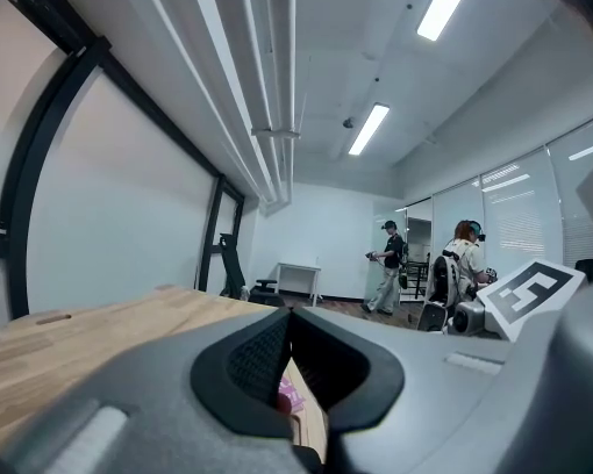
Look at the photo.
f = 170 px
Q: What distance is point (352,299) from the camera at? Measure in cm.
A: 369.0 cm
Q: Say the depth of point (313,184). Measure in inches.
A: 153.1 in
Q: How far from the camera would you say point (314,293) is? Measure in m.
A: 3.443 m
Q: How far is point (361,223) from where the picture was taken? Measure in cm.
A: 386.8 cm
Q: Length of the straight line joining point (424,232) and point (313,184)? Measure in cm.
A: 298.9 cm
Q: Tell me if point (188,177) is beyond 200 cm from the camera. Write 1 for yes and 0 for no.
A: 0
